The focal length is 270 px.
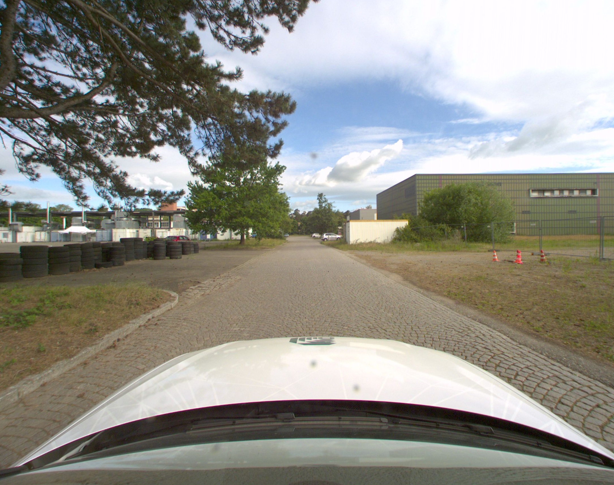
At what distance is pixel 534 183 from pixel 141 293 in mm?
54571

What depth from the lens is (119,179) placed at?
9.59 m

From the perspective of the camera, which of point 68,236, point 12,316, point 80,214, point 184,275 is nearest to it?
point 12,316

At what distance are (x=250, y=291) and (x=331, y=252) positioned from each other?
14.7 metres

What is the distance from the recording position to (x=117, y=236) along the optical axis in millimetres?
60247

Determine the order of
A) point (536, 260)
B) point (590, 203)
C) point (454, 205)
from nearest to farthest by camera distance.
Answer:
point (536, 260) → point (454, 205) → point (590, 203)

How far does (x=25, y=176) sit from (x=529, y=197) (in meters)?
55.8

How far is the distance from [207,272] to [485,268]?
1081cm

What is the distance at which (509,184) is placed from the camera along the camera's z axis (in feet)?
139

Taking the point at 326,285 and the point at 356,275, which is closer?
the point at 326,285

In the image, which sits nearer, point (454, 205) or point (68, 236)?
point (454, 205)

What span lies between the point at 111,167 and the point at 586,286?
581 inches

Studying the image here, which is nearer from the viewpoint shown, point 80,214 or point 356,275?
point 356,275

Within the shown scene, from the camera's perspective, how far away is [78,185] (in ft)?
26.7

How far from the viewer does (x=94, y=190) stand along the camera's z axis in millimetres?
8499

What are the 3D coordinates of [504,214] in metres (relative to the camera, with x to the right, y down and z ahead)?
(19.47, -2.75, 26.78)

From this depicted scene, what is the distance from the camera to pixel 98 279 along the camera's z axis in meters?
9.53

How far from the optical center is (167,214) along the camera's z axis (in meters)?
67.0

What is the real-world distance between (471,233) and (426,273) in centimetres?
2041

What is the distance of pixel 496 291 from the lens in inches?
278

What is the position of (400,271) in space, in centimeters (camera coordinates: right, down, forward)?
(365, 111, 1066)

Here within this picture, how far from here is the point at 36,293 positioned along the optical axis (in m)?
5.41

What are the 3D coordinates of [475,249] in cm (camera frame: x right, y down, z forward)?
(1221, 49, 1983)
